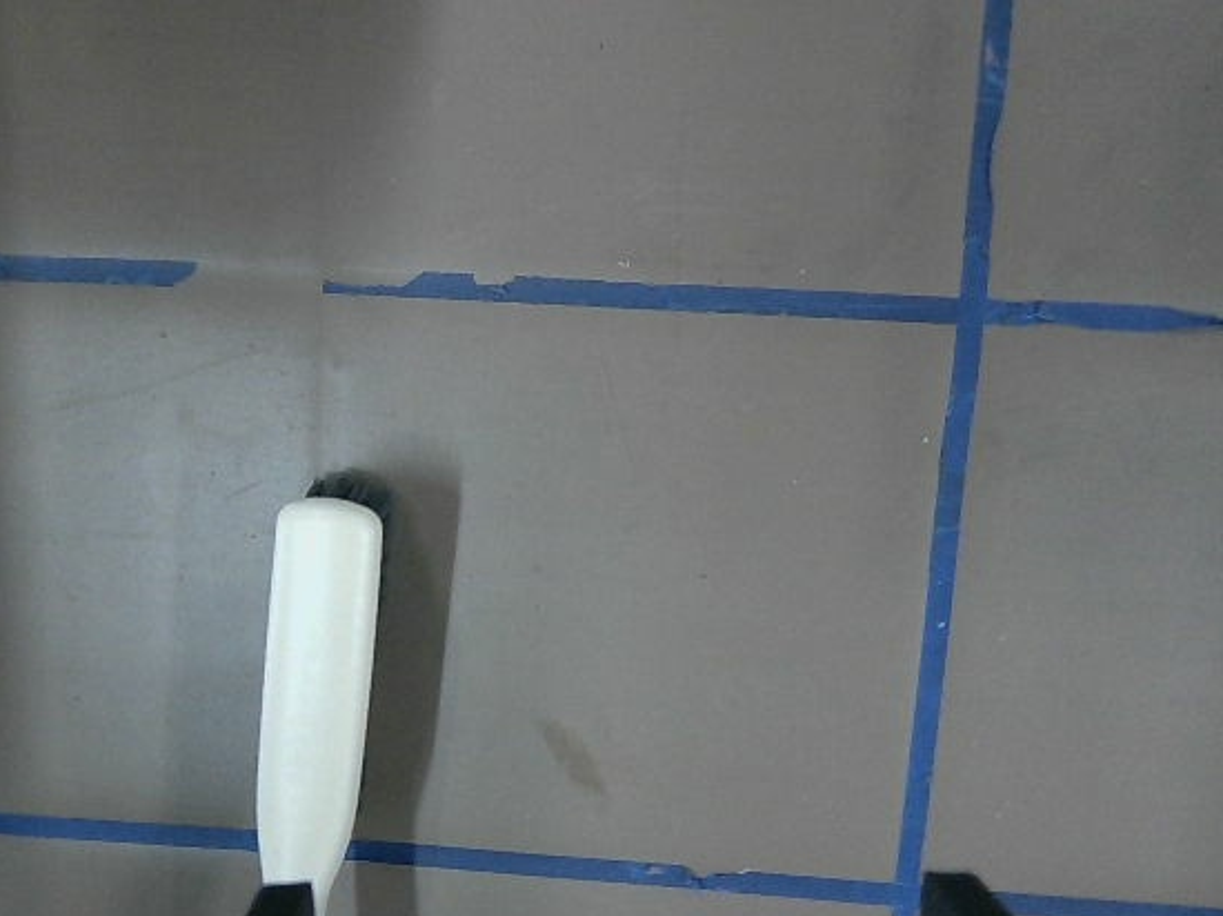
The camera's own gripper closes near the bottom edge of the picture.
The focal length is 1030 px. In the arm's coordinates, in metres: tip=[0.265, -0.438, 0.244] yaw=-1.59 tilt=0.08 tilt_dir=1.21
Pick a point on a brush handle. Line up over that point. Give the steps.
Brush handle: pixel (330, 539)
Going straight down, the gripper lands at: (612, 619)
Offset right in the image ~ -0.098 m
Offset up in the image ~ 0.041 m
Image right, in the arm's axes = (cos(yaw), sin(yaw)) = (cos(-1.59), sin(-1.59)) = (-0.019, -1.000)
Image up, in the arm's axes = (-sin(yaw), cos(yaw)) = (1.000, -0.019)
Move = offset right * image right + offset up * image up = -0.098 * (-0.019, -1.000) + 0.041 * (1.000, -0.019) = (0.043, 0.097) m
New position = tip + move = (0.265, -0.438) + (0.043, 0.097) = (0.308, -0.341) m
Distance to move = sqrt(0.043**2 + 0.097**2) = 0.106 m
Lined up before the move (within 0.02 m)? 0.106 >= 0.02, so no
